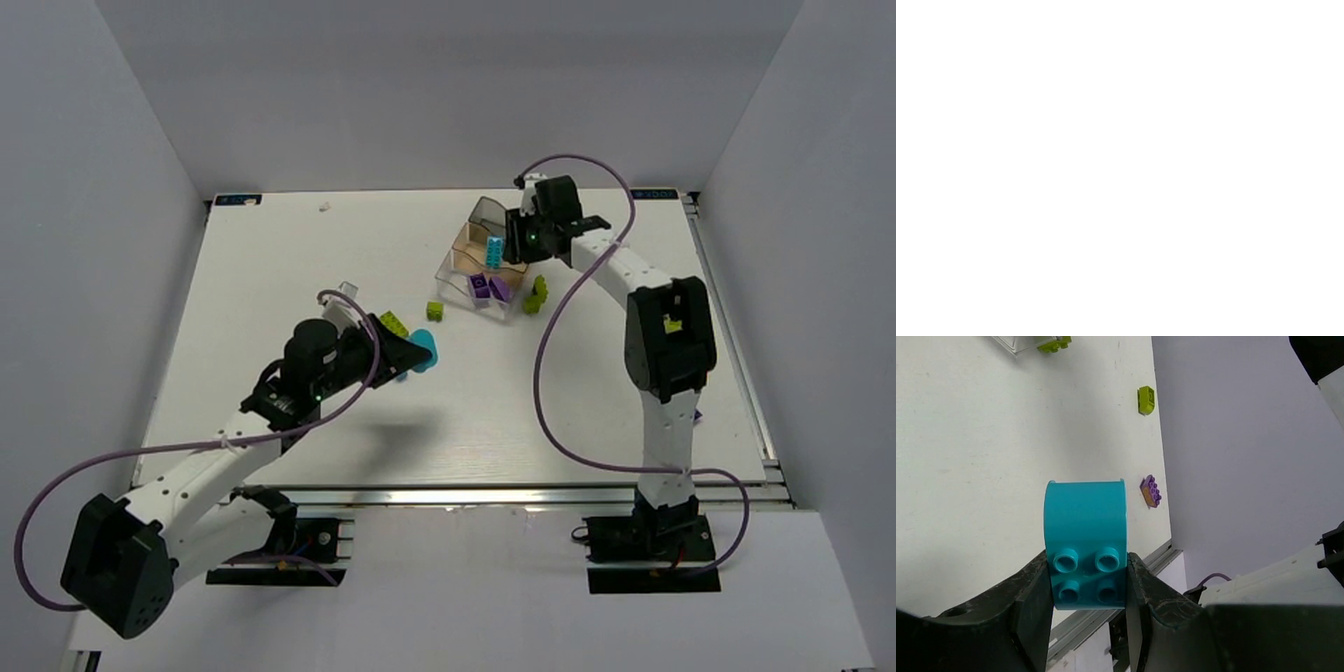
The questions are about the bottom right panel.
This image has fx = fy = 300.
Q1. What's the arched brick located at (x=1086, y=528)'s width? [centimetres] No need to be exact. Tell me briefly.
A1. I'd say 3 centimeters.

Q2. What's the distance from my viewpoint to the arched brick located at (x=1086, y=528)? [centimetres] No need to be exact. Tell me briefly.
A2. 12 centimeters.

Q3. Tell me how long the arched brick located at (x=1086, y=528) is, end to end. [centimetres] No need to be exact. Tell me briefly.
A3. My estimate is 5 centimeters.

